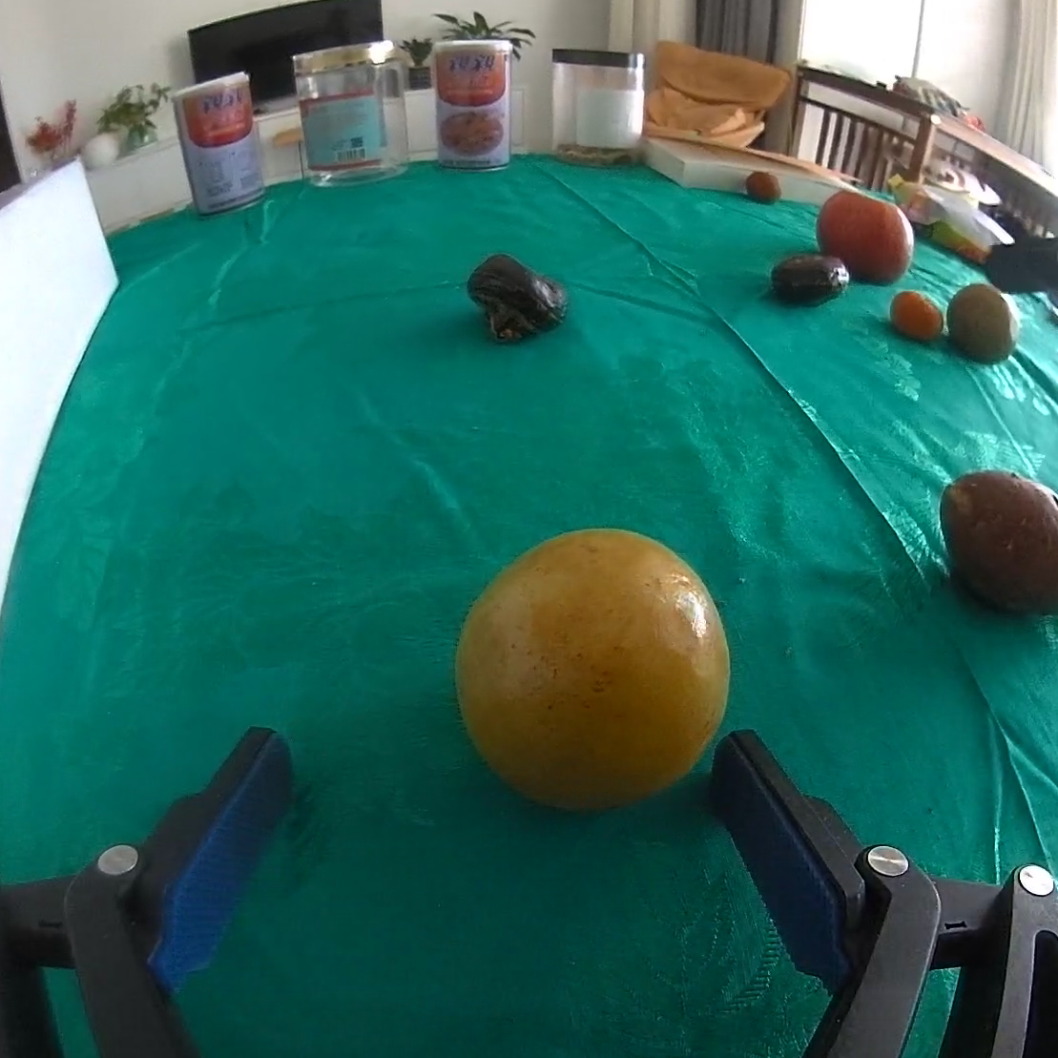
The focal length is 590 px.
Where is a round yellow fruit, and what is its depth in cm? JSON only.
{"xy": [591, 655], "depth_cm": 8.2}
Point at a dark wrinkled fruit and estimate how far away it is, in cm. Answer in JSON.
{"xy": [522, 302], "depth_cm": 20.0}
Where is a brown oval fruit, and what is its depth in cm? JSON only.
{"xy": [972, 328], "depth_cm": 22.7}
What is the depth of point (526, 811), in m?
0.11
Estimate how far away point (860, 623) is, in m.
0.14
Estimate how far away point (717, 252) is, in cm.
29.1
